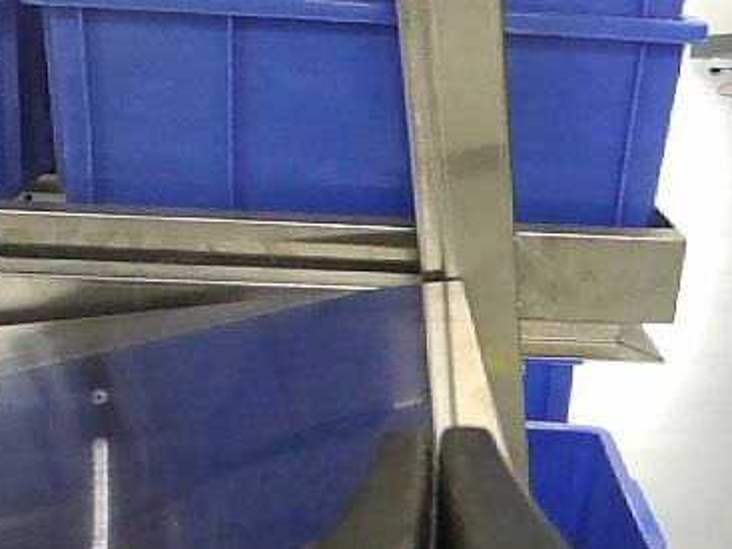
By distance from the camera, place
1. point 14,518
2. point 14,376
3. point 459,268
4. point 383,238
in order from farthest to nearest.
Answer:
point 383,238 → point 459,268 → point 14,376 → point 14,518

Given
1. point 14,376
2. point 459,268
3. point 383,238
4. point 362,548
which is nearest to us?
point 362,548

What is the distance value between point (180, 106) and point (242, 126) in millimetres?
45

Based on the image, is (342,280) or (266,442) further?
(342,280)

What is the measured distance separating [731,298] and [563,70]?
196.2 centimetres

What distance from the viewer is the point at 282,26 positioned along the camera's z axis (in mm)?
680

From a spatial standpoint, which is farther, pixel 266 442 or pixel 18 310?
pixel 18 310

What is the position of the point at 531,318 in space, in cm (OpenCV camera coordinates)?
(12.2, 3.3, 72.1)

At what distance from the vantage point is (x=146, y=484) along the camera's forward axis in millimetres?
455

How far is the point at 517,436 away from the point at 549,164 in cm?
20.0

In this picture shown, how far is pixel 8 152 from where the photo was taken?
0.739 meters

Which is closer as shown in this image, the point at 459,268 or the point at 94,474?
the point at 94,474

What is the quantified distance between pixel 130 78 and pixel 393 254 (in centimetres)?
22.1

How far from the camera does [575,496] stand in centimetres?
126.7

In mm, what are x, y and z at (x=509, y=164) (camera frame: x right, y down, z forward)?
(91, -70, 620)

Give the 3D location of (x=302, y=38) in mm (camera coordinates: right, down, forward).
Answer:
(-44, -163, 683)

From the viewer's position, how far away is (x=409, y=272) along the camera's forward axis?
2.276 ft

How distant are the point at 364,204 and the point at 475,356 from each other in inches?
8.74

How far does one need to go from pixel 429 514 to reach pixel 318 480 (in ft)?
1.143

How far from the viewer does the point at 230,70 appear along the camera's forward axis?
2.278 ft

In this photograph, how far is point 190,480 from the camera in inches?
17.93

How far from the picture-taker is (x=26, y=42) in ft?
2.422

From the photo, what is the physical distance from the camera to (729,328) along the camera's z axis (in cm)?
232.3
